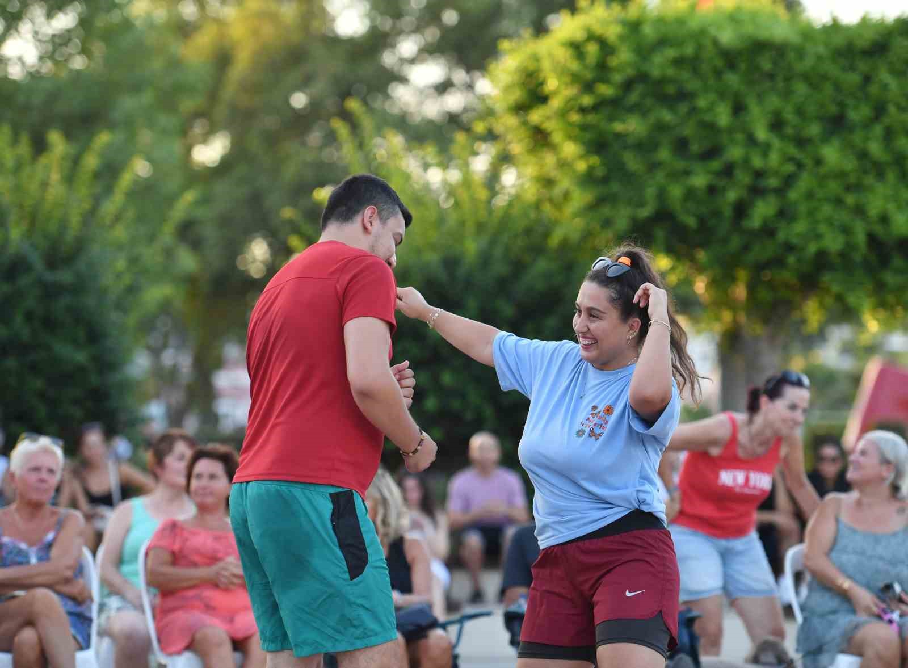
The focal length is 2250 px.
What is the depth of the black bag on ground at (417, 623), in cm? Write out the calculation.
Edges: (396, 623), (439, 623)
Real size ≈ 21.5 cm
Size in the image = 439 - 396 = 43 px
Depth = focal length · real size / size in the image = 2250 · 21.5 / 43 = 1125.0 cm
